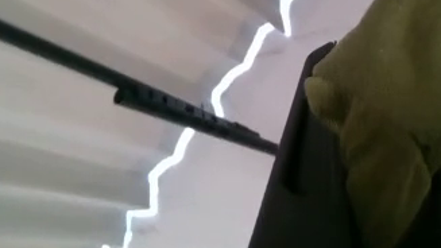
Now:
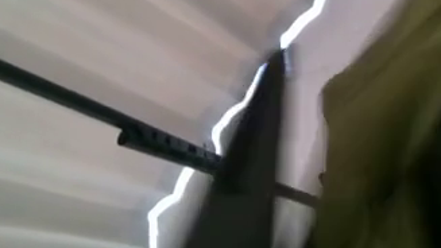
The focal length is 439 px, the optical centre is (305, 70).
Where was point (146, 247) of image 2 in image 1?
[147, 206]
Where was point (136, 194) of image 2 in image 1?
[136, 155]
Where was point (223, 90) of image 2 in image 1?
[222, 52]
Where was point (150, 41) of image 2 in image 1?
[147, 0]
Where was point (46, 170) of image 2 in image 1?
[45, 130]
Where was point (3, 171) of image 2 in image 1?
[2, 131]
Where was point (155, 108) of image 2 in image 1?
[154, 69]
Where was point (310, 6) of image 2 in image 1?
out of view
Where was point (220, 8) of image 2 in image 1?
out of view
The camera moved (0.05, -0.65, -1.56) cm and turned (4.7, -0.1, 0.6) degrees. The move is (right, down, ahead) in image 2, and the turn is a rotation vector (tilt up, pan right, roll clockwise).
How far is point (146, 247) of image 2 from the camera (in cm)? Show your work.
In image 1: (147, 206)
Lens distortion: small
Without the rotation = (147, 206) rotated by (-4.7, 0.1, -0.6) degrees = (145, 248)
Shift in x = 145 - 146 = -1 px, too small to triangulate
Depth by eye ≈ 152.4 cm
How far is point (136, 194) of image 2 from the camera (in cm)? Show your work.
In image 1: (136, 155)
Lens distortion: small
Without the rotation = (136, 155) rotated by (-4.7, 0.1, -0.6) degrees = (135, 195)
Shift in x = 135 - 136 = -1 px, too small to triangulate
Depth by eye ≈ 150.1 cm
